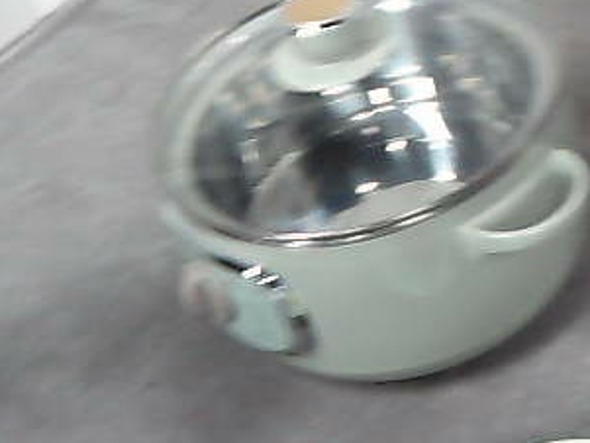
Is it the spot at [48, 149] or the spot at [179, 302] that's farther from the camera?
the spot at [48, 149]
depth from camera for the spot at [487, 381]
50 cm
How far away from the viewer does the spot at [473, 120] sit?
57 cm
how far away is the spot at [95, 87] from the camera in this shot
88 cm
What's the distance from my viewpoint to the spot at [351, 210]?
60 cm
